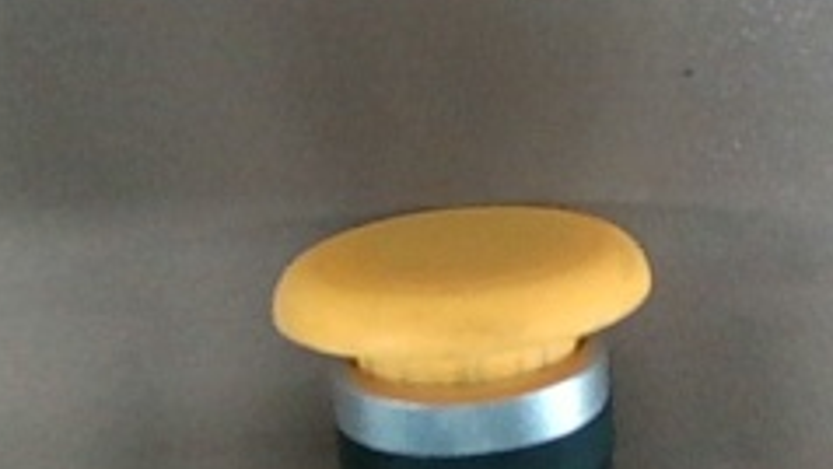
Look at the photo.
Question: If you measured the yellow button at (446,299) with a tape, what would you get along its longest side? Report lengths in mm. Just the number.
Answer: 40

